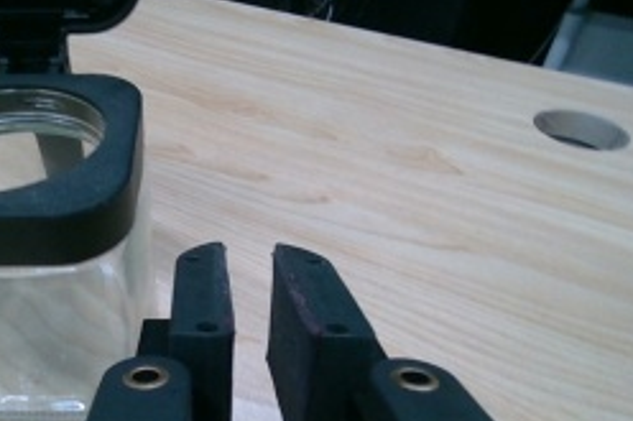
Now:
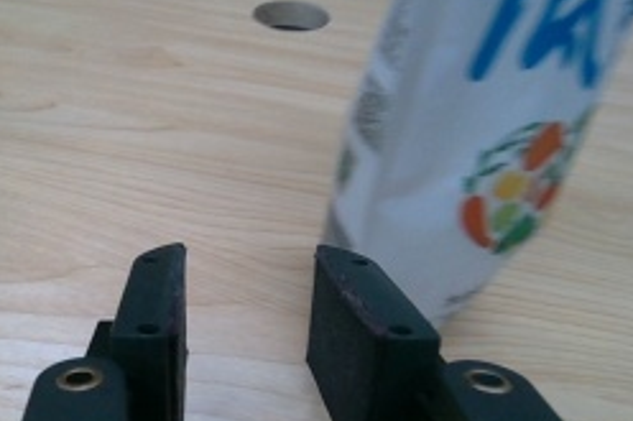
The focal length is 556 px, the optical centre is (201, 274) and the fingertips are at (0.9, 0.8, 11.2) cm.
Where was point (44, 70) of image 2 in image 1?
[311, 157]
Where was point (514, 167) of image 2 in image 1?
out of view
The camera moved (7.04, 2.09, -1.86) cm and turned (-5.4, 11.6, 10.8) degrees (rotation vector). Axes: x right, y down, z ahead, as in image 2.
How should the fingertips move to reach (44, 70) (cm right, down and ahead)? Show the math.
Match in image 1: (311, 157)
Lens distortion: small
Without the rotation = (311, 157) rotated by (5.4, -11.6, -10.8) degrees = (170, 95)
Shift in x = 170 - 44 = 126 px
Pixels from centre = 170 - 201 = -31 px
Depth = (focal length * move right - pixels from centre * move ahead) / shift = (556 * 7.04 - (-31) * (-1.86)) / 126 = (3914.24 - 57.66) / 126 = 3856.58 / 126 = 30.6 cm
Right of the camera ≈ -8.7 cm
Down from the camera ≈ -11.4 cm
From the fingertips = (right, down, depth) - fingertips = (-8.7, -11.4, 30.6) - (0.9, 0.8, 11.2) = (-9.6, -12.2, 19.4) cm
Would the fingertips close on that exact spot? no
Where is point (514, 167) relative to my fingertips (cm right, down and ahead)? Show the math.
Match in image 1: out of view, so can't triangulate
Depth ≈ 12.7 cm
Right of the camera = (x - centre x) * depth / focal length = (514 - 201) * 12.7 / 556 = 7.1 cm
Down from the camera = (y - centre y) * depth / focal length = (167 - 274) * 12.7 / 556 = -2.4 cm
From the fingertips = (right, down, depth) - fingertips = (7.1, -2.4, 12.7) - (0.9, 0.8, 11.2) = (6.2, -3.2, 1.5) cm
Would the fingertips close on that exact spot? no
